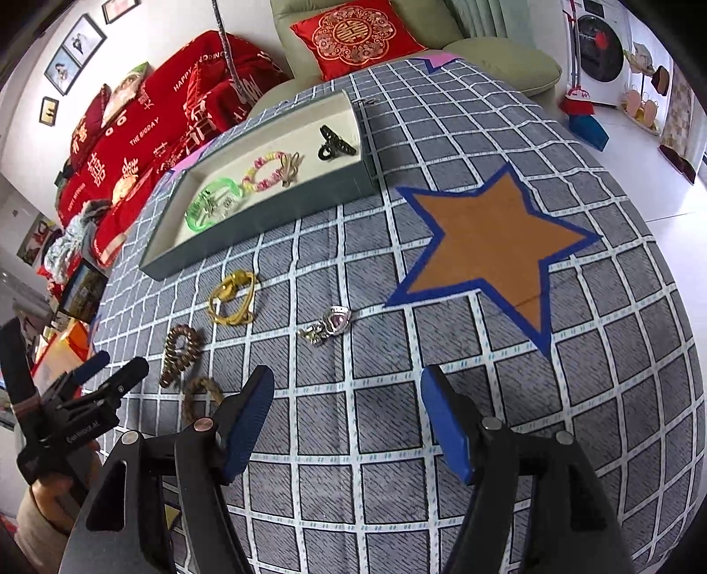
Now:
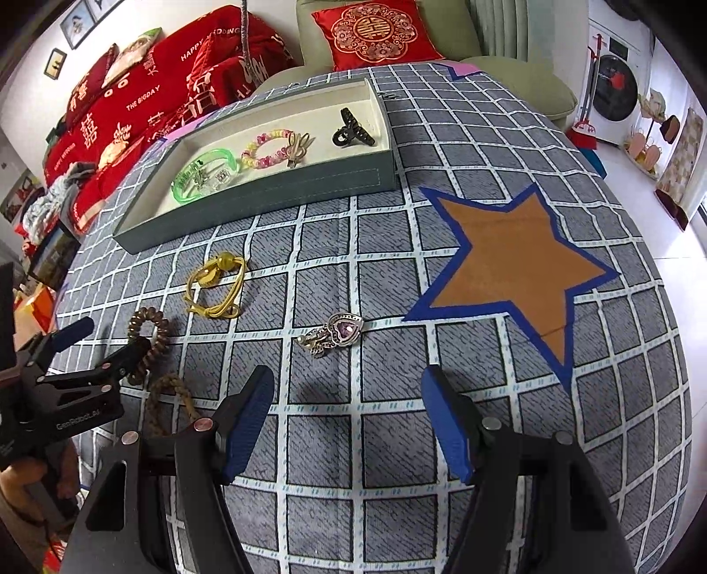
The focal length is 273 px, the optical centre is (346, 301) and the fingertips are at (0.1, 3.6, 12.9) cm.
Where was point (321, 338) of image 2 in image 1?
[318, 330]
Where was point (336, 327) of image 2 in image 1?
[330, 320]
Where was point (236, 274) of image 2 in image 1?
[248, 287]
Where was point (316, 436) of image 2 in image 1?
[319, 411]
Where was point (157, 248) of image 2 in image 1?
[180, 273]
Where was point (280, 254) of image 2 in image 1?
[282, 265]
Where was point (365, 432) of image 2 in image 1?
[358, 404]
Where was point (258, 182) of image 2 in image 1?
[259, 205]
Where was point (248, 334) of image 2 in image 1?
[261, 335]
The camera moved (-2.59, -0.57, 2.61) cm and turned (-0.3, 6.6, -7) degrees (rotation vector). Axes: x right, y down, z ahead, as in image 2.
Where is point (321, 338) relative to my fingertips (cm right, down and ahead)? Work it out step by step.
In image 1: (318, 330)
Lens distortion: small
Corrected for the turn = (318, 330) rotated by (0.3, -6.6, 7) degrees = (282, 323)
Shift in x = 282 - 321 = -39 px
Pixels from centre = 282 - 346 = -64 px
Depth = (focal length · move right - pixels from centre · move ahead) / shift = (273 · (-2.59) - (-64) · 2.61) / (-39) = (-707.07 - (-167.04)) / (-39) = -540.03 / (-39) = 13.8 cm
Right of the camera = (x - centre x) · depth / focal length = (321 - 346) · 13.8 / 273 = -1.3 cm
Down from the camera = (y - centre y) · depth / focal length = (338 - 301) · 13.8 / 273 = 1.9 cm
Offset = (right, down, depth) - fingertips = (-1.3, 1.9, 13.8) - (0.1, 3.6, 12.9) = (-1.4, -1.7, 0.9) cm
Between the fingers? maybe
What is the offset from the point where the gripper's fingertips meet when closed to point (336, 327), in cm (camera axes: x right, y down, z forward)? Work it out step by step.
In image 1: (330, 320)
Lens distortion: small
Corrected for the turn = (330, 320) rotated by (0.3, -6.6, 7) degrees = (296, 315)
Shift in x = 296 - 336 = -40 px
Pixels from centre = 296 - 346 = -50 px
Depth = (focal length · move right - pixels from centre · move ahead) / shift = (273 · (-2.59) - (-50) · 2.61) / (-40) = (-707.07 - (-130.5)) / (-40) = -576.57 / (-40) = 14.4 cm
Right of the camera = (x - centre x) · depth / focal length = (336 - 346) · 14.4 / 273 = -0.5 cm
Down from the camera = (y - centre y) · depth / focal length = (327 - 301) · 14.4 / 273 = 1.4 cm
Offset = (right, down, depth) - fingertips = (-0.5, 1.4, 14.4) - (0.1, 3.6, 12.9) = (-0.6, -2.2, 1.5) cm
Between the fingers? no
